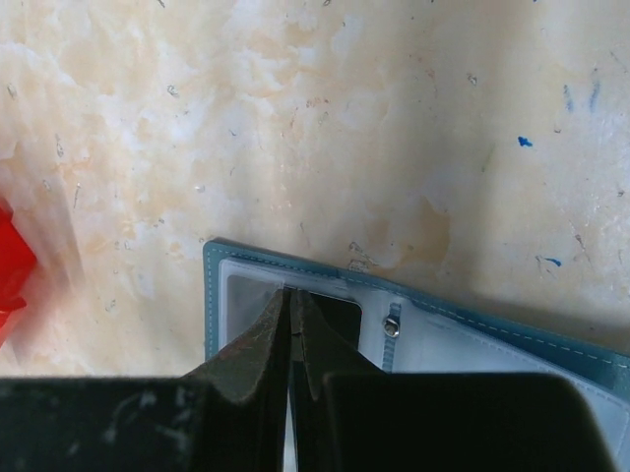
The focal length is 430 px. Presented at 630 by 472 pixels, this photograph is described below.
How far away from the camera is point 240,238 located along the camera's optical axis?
6.53 inches

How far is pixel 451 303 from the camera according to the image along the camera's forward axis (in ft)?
0.446

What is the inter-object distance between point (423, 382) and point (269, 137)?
125 mm

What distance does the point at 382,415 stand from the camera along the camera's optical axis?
1.27 inches

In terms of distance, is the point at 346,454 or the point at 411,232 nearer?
the point at 346,454

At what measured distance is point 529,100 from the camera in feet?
0.365

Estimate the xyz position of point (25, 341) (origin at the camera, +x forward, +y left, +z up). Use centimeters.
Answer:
(26.9, 18.9, -6.9)

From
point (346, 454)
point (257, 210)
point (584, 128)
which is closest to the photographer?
point (346, 454)

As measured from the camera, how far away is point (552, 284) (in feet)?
0.399

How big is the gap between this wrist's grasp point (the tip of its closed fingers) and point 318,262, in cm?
1.6

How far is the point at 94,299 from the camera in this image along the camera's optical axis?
221mm

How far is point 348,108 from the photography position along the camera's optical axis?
0.435ft

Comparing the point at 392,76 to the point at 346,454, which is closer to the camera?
the point at 346,454

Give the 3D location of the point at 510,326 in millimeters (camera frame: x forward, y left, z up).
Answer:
(128, -58, -27)

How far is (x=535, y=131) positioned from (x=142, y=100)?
14.1 cm

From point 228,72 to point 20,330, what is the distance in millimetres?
233

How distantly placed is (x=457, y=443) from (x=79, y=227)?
22.0cm

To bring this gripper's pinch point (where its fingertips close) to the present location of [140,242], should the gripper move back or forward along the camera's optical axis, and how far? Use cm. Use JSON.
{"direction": "forward", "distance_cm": 4.4}

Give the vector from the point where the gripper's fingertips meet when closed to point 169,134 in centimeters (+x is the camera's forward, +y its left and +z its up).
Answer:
(1.8, 5.0, 6.2)

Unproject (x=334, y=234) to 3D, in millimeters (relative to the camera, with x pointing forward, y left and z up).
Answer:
(147, -6, 1)

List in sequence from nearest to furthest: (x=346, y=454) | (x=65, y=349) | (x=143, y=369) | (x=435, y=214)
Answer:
(x=346, y=454)
(x=435, y=214)
(x=143, y=369)
(x=65, y=349)

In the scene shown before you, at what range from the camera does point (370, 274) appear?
0.478 feet

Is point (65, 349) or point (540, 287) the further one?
point (65, 349)

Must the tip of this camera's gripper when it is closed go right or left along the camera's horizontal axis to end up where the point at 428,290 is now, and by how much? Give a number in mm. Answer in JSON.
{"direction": "right", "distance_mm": 44}

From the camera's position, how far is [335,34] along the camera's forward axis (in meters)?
0.128

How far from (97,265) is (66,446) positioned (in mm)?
203

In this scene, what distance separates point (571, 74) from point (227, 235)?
4.83 inches
